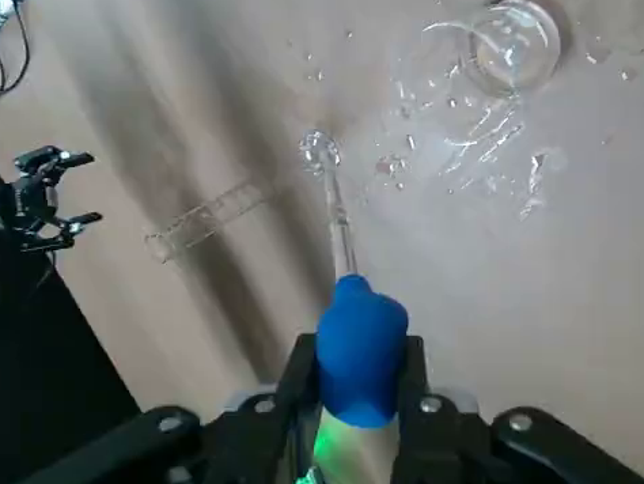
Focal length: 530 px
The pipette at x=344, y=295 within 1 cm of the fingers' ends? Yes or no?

No.

